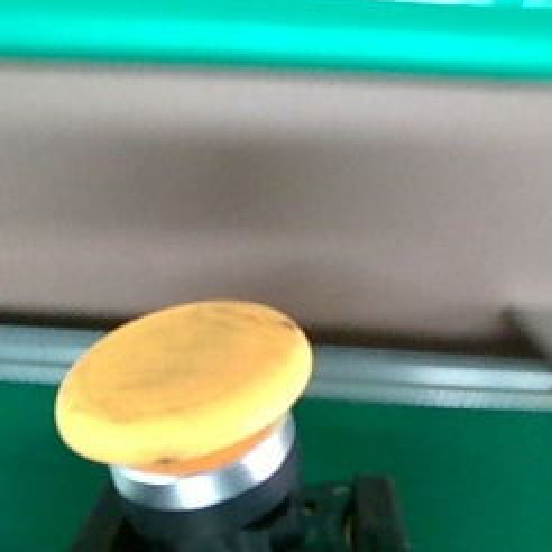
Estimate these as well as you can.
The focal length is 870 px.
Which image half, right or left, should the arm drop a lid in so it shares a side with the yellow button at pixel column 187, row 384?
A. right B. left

B

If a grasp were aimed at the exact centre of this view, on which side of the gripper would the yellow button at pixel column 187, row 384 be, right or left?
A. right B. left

B

